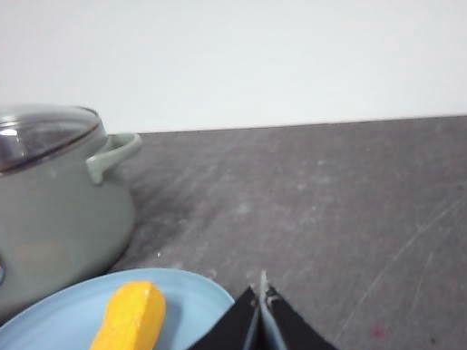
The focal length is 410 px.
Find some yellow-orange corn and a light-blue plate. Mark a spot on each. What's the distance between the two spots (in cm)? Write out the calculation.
Yellow-orange corn: pixel (128, 329), depth ≈ 27.6 cm
Light-blue plate: pixel (46, 331), depth ≈ 32.7 cm
Offset in the image plane ≈ 8.3 cm
Depth offset = 32.7 - 27.6 = 5.1 cm
Distance = √(offset in the image plane² + depth offset²) = √(8.3² + 5.1²) = 9.7 cm
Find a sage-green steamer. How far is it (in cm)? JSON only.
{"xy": [37, 209], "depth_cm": 32.0}
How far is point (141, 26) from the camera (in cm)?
74.7
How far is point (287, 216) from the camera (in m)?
0.467
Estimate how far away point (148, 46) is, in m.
0.763
